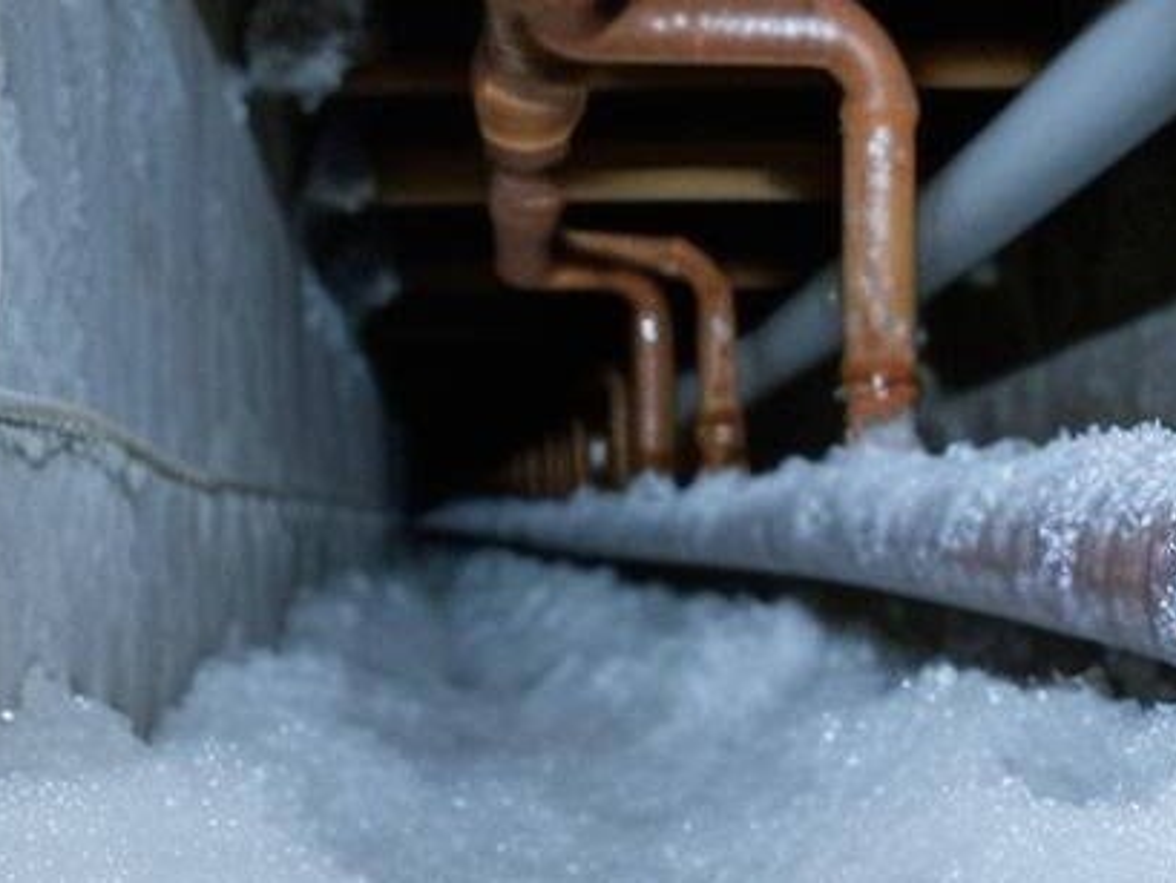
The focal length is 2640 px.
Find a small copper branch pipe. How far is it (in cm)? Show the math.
Location: (705, 332)
Endpoints: (648, 237), (743, 461)
Size in the image = sqrt((743 - 648)^2 + (461 - 237)^2) = 243 px
Actual size ≈ 25.0 cm
Depth = focal length * actual size / size in the image = 2640 * 25.0 / 243 = 271.6 cm
